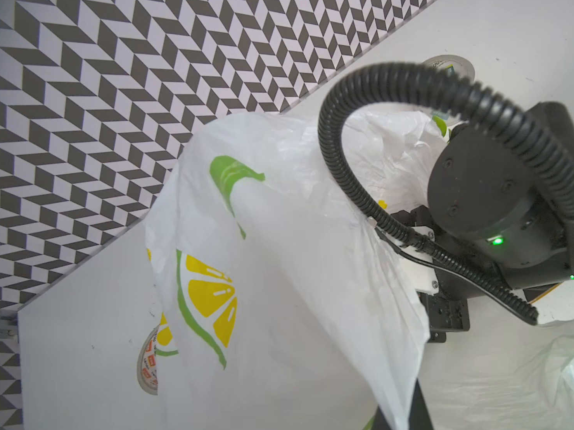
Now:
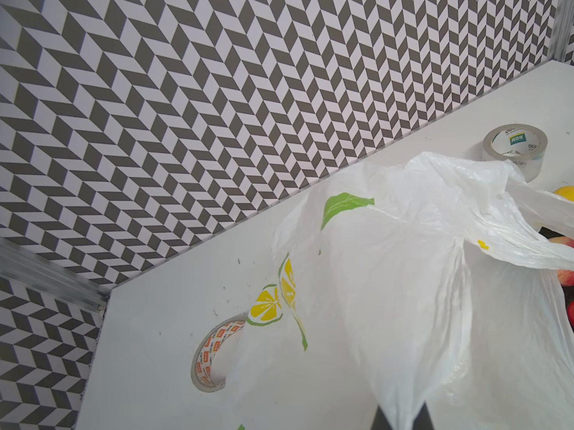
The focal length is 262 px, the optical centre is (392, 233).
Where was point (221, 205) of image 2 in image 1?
[127, 193]
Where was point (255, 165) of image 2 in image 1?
[154, 138]
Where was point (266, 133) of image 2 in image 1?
[156, 97]
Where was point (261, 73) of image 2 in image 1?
[119, 14]
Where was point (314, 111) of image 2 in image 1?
[212, 61]
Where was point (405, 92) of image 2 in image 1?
[322, 24]
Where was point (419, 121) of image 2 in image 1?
[344, 59]
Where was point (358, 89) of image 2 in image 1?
[262, 26]
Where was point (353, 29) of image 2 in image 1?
out of view
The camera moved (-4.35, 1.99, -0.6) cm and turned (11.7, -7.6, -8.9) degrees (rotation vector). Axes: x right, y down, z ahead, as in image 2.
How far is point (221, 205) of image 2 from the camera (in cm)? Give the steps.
Same point in image 1: (127, 193)
Lens distortion: small
Corrected for the turn = (127, 193) rotated by (-11.7, 7.6, 8.9) degrees = (198, 215)
Disparity in x = 198 - 221 = -23 px
Pixels from centre = 198 - 392 = -194 px
Depth = (focal length * move right - pixels from centre * move ahead) / disparity = (262 * (-4.35) - (-194) * (-0.6)) / (-23) = (-1139.7 - 116.4) / (-23) = -1256.1 / (-23) = 54.6 cm
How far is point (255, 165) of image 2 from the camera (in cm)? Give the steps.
Same point in image 1: (154, 138)
Lens distortion: small
Corrected for the turn = (154, 138) rotated by (-11.7, 7.6, 8.9) degrees = (232, 174)
Disparity in x = 232 - 255 = -23 px
Pixels from centre = 232 - 392 = -160 px
Depth = (focal length * move right - pixels from centre * move ahead) / disparity = (262 * (-4.35) - (-160) * (-0.6)) / (-23) = (-1139.7 - 96) / (-23) = -1235.7 / (-23) = 53.7 cm
